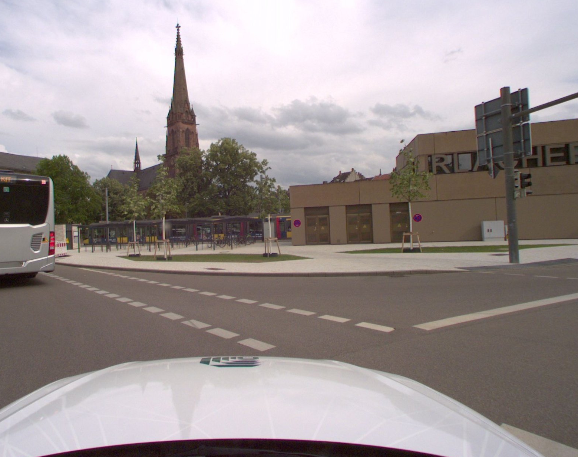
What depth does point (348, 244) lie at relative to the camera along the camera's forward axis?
27.1 metres

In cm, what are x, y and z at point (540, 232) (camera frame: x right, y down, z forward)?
(1564, 17, 2643)

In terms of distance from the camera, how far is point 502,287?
28.8 ft

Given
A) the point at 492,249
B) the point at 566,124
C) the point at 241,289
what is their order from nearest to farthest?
the point at 241,289 → the point at 492,249 → the point at 566,124

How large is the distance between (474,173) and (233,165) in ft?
182

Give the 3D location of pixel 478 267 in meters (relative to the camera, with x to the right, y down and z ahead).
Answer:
(5.91, 1.22, 12.98)

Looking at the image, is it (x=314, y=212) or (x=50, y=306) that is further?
(x=314, y=212)

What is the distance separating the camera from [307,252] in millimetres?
22808

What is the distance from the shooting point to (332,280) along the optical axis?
10.2 metres

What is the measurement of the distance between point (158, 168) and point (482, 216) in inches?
844

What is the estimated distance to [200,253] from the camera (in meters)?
25.9

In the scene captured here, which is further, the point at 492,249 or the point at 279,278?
the point at 492,249

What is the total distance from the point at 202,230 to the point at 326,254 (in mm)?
21173

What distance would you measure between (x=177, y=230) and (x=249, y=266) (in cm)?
2679

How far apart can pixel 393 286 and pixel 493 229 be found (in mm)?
20222

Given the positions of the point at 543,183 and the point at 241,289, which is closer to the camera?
the point at 241,289

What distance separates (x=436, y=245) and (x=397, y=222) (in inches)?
144

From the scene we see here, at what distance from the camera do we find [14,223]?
28.2 feet

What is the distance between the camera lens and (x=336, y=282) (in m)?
9.65

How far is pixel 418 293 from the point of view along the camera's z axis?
26.5 ft

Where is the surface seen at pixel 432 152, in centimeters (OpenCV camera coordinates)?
(958, -521, 2703)

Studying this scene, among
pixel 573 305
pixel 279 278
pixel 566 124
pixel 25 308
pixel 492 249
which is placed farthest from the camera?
pixel 566 124

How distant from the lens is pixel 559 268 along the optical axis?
1289 cm
